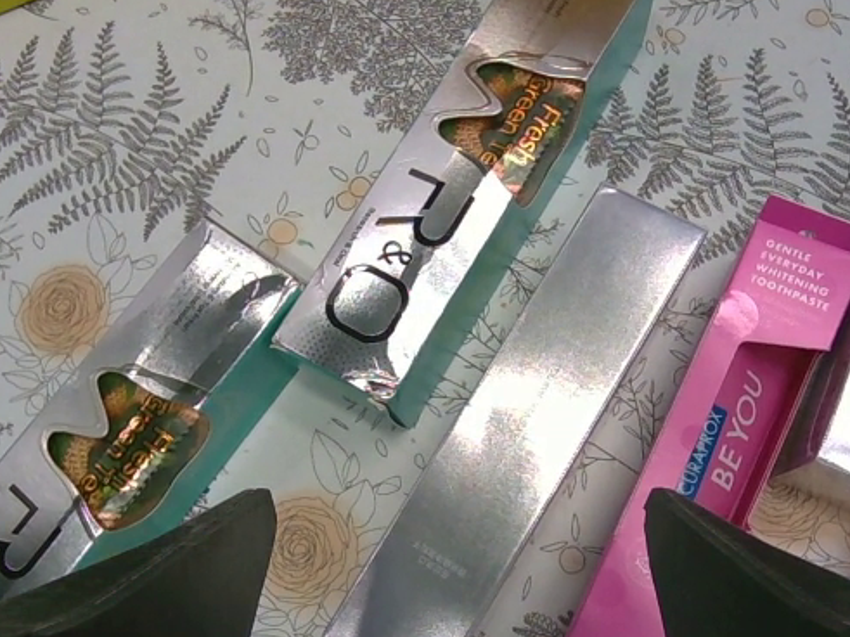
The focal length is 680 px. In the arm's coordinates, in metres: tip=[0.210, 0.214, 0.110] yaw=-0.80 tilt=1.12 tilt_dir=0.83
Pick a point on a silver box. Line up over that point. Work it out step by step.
Silver box: at (430, 584)
Spot straight below the gripper: (480, 526)
Offset right in the picture ≈ -0.015 m
Offset up in the picture ≈ -0.016 m
Picture right, in the arm's axes = (cos(yaw), sin(yaw)) = (cos(-0.80), sin(-0.80)) = (0.697, -0.717)
Picture up, in the arm's axes = (-sin(yaw), cos(yaw)) = (0.717, 0.697)
Move = offset right * picture right + offset up * picture up = -0.015 * (0.697, -0.717) + (-0.016) * (0.717, 0.697) = (-0.022, 0.000) m
Target = tip + move = (0.210, 0.214) + (-0.022, 0.000) = (0.188, 0.214) m
Length of the move = sqrt((-0.022)^2 + 0.000^2) = 0.022 m
Lined up before moving (within 0.02 m)? 0.022 >= 0.02, so no
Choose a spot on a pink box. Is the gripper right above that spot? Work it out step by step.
Pink box: at (795, 279)
Spot straight below the gripper: (480, 526)
Offset right in the picture ≈ 0.100 m
Offset up in the picture ≈ 0.077 m
Picture right, in the arm's axes = (cos(yaw), sin(yaw)) = (cos(-0.80), sin(-0.80)) = (0.697, -0.717)
Picture up, in the arm's axes = (-sin(yaw), cos(yaw)) = (0.717, 0.697)
Move = offset right * picture right + offset up * picture up = 0.100 * (0.697, -0.717) + 0.077 * (0.717, 0.697) = (0.125, -0.018) m
Target = tip + move = (0.210, 0.214) + (0.125, -0.018) = (0.335, 0.196) m
Length of the move = sqrt(0.125^2 + (-0.018)^2) = 0.126 m
Lined up (within 0.02 m)? 0.126 >= 0.02, so no
